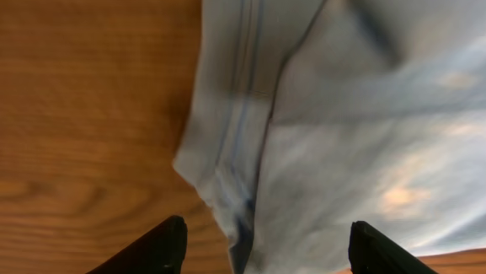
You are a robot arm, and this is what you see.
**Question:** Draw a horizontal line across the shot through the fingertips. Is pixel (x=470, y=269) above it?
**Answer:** no

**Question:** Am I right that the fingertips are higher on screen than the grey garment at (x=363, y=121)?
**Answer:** no

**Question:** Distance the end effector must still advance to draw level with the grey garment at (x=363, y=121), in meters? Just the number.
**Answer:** 0.037

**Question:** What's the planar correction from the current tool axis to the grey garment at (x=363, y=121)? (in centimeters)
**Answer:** right by 4.1 / up by 2.6

